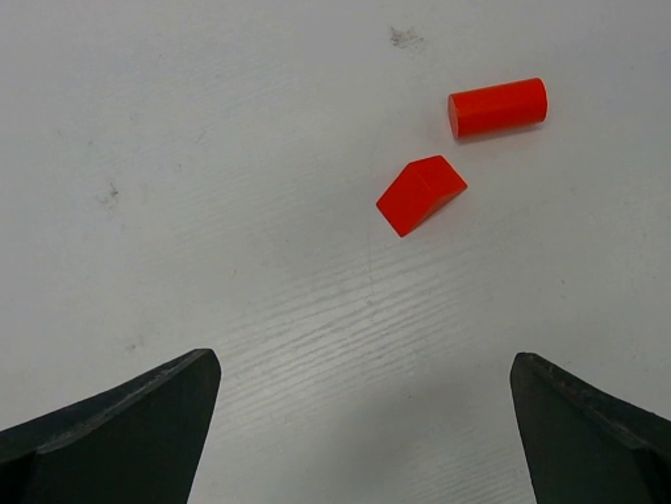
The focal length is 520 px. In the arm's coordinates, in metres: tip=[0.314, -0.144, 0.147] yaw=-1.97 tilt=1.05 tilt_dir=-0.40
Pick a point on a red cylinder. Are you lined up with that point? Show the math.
Red cylinder: at (517, 104)
Spot straight below the gripper: (373, 376)
Offset right in the picture ≈ 0.077 m
Offset up in the picture ≈ 0.144 m
Picture right, in the arm's axes = (cos(yaw), sin(yaw)) = (cos(-1.97), sin(-1.97)) = (-0.389, -0.921)
Picture up, in the arm's axes = (-sin(yaw), cos(yaw)) = (0.921, -0.389)
Move = offset right * picture right + offset up * picture up = 0.077 * (-0.389, -0.921) + 0.144 * (0.921, -0.389) = (0.103, -0.127) m
Goal = tip + move = (0.314, -0.144) + (0.103, -0.127) = (0.417, -0.271) m
Distance to move = sqrt(0.103^2 + (-0.127)^2) = 0.164 m
Lined up (within 0.02 m)? 0.164 >= 0.02, so no
